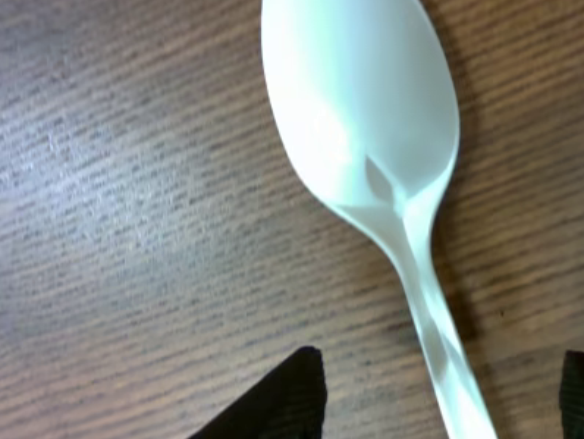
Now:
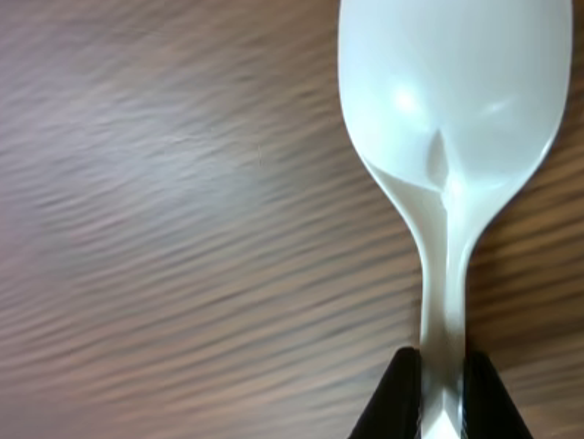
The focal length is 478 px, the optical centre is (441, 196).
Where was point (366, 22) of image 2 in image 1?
[309, 138]
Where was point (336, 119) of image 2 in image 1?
[283, 207]
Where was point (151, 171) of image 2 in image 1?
[117, 244]
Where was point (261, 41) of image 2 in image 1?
[223, 145]
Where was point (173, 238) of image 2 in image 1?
[133, 301]
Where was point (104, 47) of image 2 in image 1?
[84, 142]
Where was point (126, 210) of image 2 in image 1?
[90, 277]
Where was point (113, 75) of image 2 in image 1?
[90, 165]
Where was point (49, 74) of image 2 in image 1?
[29, 161]
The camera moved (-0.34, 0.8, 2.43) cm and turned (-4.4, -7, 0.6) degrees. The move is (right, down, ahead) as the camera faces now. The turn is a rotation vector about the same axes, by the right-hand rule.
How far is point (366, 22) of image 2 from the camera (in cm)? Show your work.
Match in image 1: (309, 138)
Lens distortion: small
With the camera's turn undone = (309, 138) rotated by (4.4, 7, -0.6) degrees = (368, 103)
Shift in y = 103 - 22 = 81 px
Pixels from centre = 103 - 196 = -93 px
Depth = (focal length * move down - pixels from centre * move ahead) / shift = (478 * 0.8 - (-93) * 2.43) / 81 = (382.4 - (-225.99)) / 81 = 608.39 / 81 = 7.5 cm
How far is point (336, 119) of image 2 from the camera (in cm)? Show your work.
Match in image 1: (283, 207)
Lens distortion: small
With the camera's turn undone = (283, 207) rotated by (4.4, 7, -0.6) degrees = (345, 172)
Shift in y = 172 - 119 = 53 px
Pixels from centre = 172 - 196 = -24 px
Depth = (focal length * move down - pixels from centre * move ahead) / shift = (478 * 0.8 - (-24) * 2.43) / 53 = (382.4 - (-58.32)) / 53 = 440.72 / 53 = 8.3 cm
